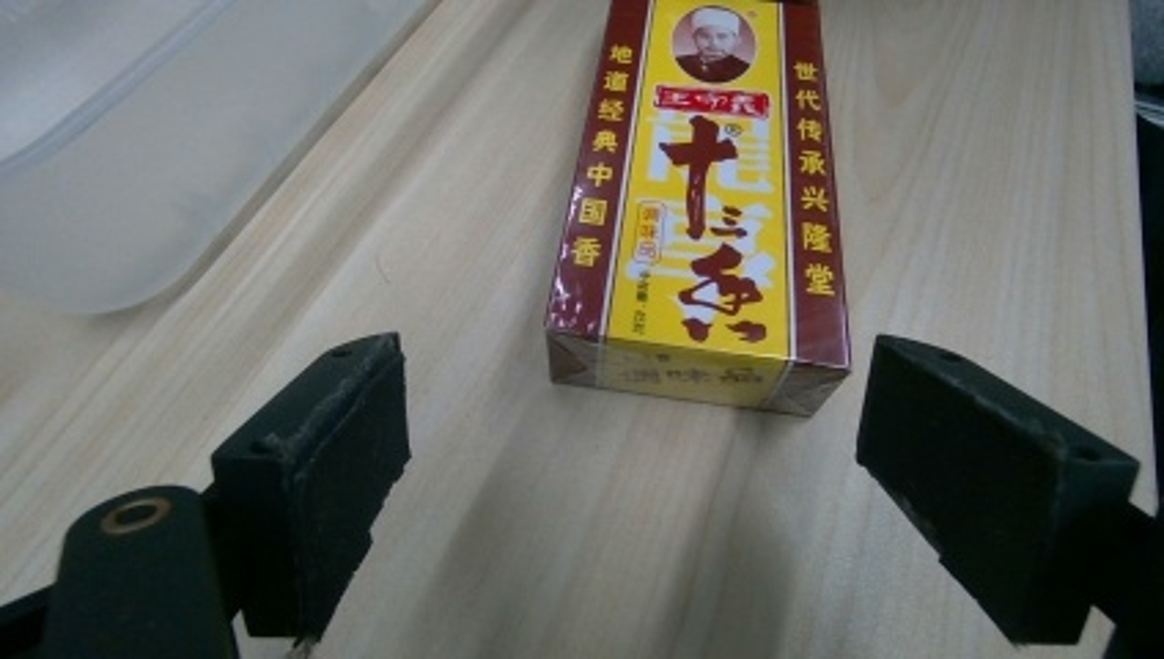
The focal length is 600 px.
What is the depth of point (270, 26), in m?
0.136
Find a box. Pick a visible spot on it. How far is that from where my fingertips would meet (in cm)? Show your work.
Where the fingertips would meet: at (633, 369), depth ≈ 11.4 cm
Box: at (695, 308), depth ≈ 11.7 cm
Ahead = object depth - fingertip depth = 11.7 - 11.4 = 0.3 cm
Right of the fingertips ≈ 1.3 cm
Down from the fingertips ≈ -1.2 cm
Total distance = √(ahead² + right² + down²) = √(0.3² + 1.3² + (-1.2)²) = 1.8 cm
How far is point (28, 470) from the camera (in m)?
0.126
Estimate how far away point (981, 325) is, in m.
0.145
